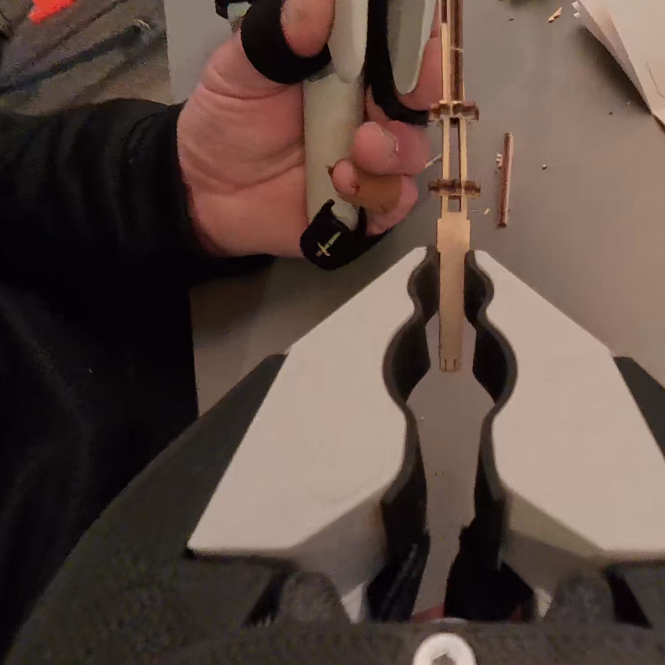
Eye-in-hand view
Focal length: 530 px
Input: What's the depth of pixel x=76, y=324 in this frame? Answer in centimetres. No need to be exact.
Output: 31 centimetres or so.
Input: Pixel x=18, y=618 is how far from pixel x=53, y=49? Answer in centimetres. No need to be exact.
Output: Just about 339 centimetres.
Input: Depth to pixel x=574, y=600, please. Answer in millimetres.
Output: Close to 55 millimetres.
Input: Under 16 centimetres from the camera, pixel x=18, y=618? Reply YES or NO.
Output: NO.
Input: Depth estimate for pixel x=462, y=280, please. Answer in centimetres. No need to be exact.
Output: 13 centimetres from the camera.
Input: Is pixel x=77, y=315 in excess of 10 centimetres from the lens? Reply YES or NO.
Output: YES.
